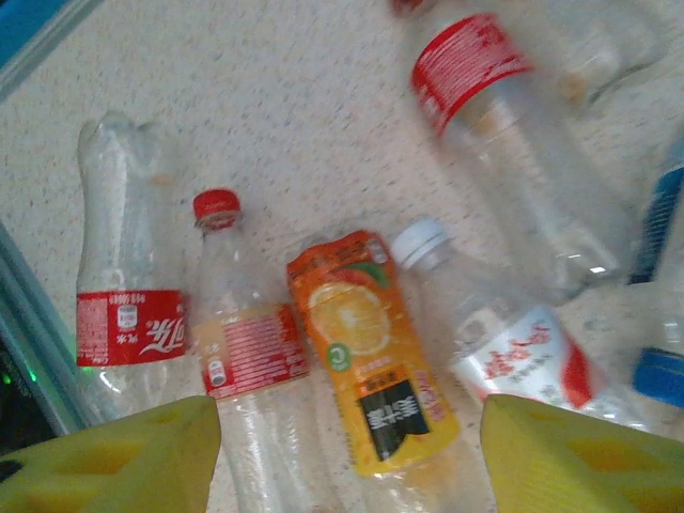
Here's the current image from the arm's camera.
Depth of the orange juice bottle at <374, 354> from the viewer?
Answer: Its depth is about 21.2 cm.
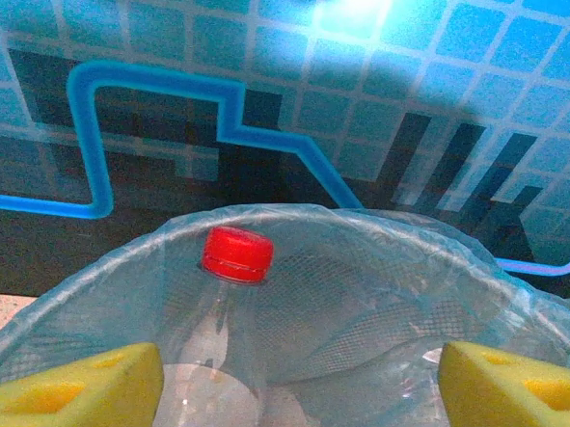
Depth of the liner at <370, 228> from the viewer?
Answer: Its depth is about 19.4 cm.
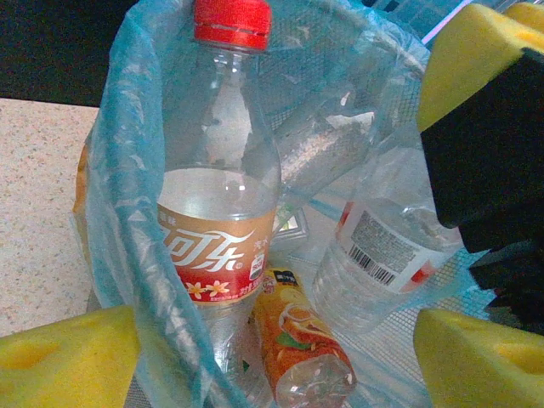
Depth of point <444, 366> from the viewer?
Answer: Its depth is about 7.8 cm.
